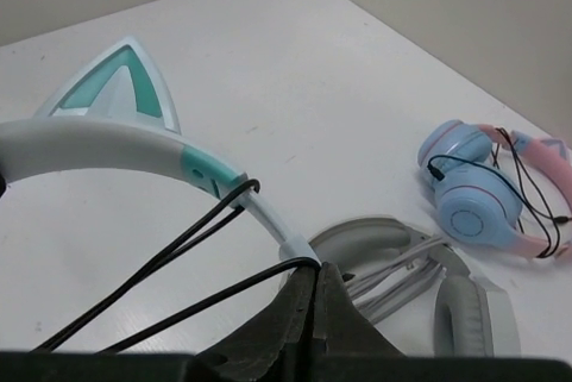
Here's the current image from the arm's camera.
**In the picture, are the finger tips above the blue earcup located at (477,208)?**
no

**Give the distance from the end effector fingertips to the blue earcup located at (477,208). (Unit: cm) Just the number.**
33.4

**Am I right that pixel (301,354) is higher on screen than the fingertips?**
no

